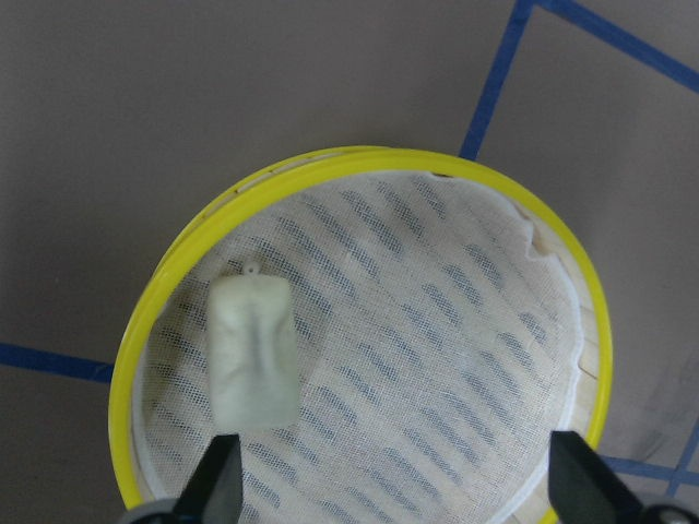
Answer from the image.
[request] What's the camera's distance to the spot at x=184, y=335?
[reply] 218 millimetres
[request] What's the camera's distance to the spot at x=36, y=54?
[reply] 203 millimetres
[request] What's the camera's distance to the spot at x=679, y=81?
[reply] 286 millimetres
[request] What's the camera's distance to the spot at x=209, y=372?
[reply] 214 millimetres
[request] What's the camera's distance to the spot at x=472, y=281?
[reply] 250 millimetres
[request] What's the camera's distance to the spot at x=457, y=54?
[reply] 249 millimetres
